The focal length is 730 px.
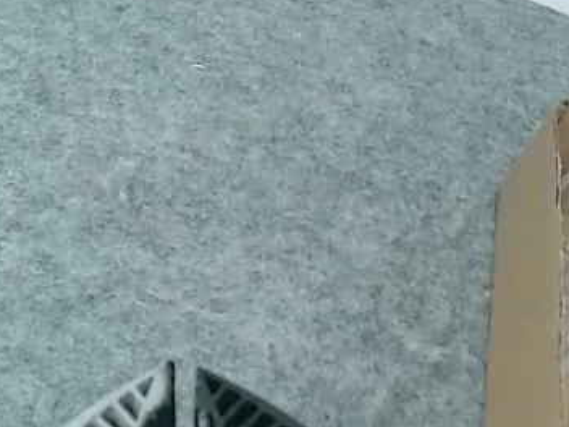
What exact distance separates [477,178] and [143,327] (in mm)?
211

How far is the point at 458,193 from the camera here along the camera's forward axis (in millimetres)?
416

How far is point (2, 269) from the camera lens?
0.322m

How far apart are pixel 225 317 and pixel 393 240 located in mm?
102

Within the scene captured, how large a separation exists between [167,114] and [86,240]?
8.8cm

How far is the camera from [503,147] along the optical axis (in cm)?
44.7

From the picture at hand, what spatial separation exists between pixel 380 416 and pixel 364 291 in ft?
0.205

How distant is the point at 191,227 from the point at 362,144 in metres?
0.114

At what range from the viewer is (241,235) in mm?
366

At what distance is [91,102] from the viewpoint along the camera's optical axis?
38.2 centimetres

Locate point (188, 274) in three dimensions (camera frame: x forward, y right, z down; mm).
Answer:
(347, -46, 29)

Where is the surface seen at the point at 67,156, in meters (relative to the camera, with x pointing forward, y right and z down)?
(0.361, -0.107, -0.028)

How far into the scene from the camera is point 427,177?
0.415 meters

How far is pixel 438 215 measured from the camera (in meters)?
0.404

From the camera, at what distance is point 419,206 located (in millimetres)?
404

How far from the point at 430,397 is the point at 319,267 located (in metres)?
0.082

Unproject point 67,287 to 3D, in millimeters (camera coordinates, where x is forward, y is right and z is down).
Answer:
(327, -98, 33)

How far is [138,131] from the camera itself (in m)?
0.380
